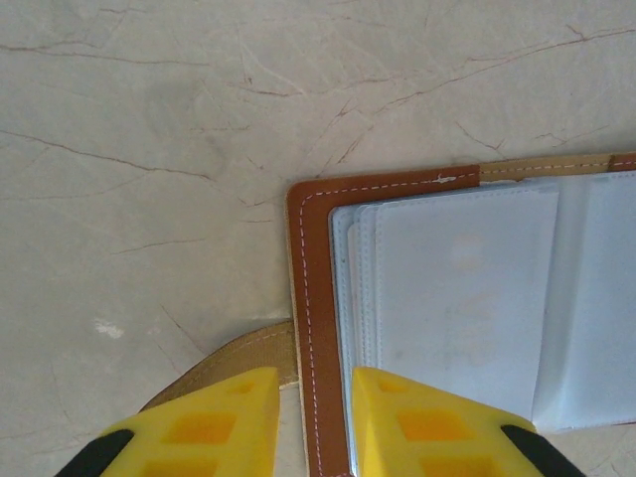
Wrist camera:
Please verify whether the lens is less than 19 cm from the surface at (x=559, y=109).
yes

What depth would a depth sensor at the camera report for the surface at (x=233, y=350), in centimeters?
Roughly 11.4 cm.

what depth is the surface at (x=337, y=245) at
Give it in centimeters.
Depth: 10.7 cm.

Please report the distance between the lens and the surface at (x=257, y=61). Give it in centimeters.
The camera is 9.5 cm from the surface at (x=257, y=61).

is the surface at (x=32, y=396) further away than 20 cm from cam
no

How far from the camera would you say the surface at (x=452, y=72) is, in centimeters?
10.7 cm, roughly.

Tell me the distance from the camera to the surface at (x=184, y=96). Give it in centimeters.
9.4 cm or so.

